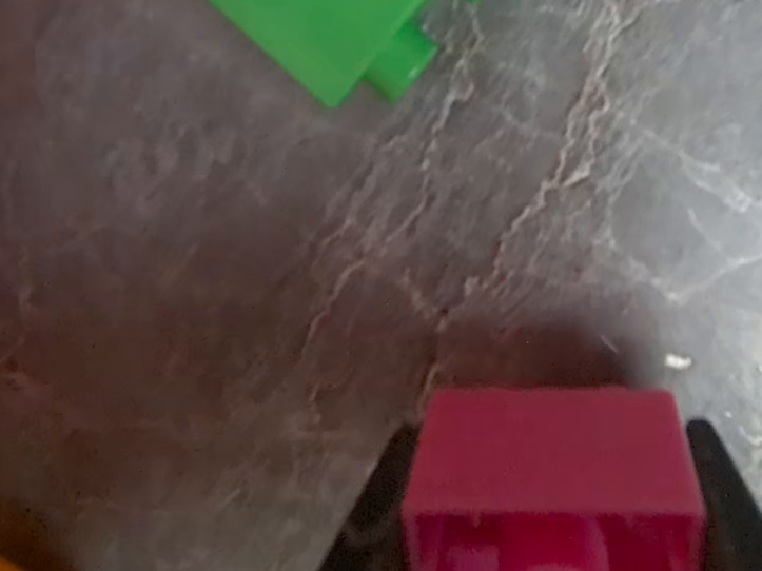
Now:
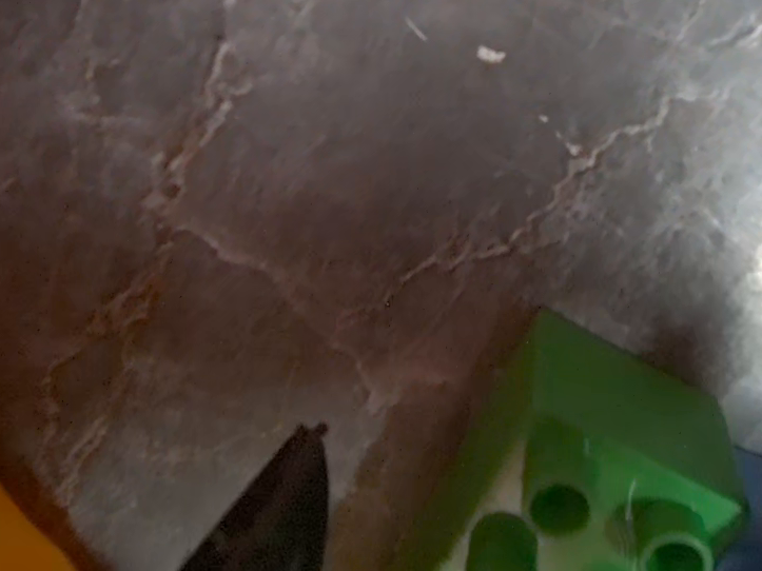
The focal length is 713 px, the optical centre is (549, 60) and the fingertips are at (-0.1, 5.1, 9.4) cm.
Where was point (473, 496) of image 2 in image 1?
out of view
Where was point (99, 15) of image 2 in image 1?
[323, 346]
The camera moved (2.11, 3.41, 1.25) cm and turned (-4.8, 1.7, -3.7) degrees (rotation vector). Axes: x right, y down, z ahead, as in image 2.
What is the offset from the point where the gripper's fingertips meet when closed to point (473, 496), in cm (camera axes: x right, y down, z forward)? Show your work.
Match in image 1: out of view, so can't triangulate
Estimated depth ~ 9.3 cm
Right of the camera ~ -1.0 cm
Down from the camera ~ 5.3 cm
From the fingertips = (right, down, depth) - fingertips = (-1.0, 5.3, 9.3) - (-0.1, 5.1, 9.4) = (-0.9, 0.2, -0.1) cm
Between the fingers? yes
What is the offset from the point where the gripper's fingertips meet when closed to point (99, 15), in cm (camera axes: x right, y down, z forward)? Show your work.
Match in image 1: (323, 346)
Lens distortion: small, but non-square pixels can throw off triangulation
Estimated depth ~ 9.5 cm
Right of the camera = (x - centre x) * depth / focal length = (99 - 549) * 9.5 / 713 = -6.0 cm
Down from the camera = (y - centre y) * depth / focal length = (15 - 60) * 9.5 / 713 = -0.6 cm
From the fingertips = (right, down, depth) - fingertips = (-6.0, -0.6, 9.5) - (-0.1, 5.1, 9.4) = (-5.9, -5.7, 0.1) cm
Between the fingers? no
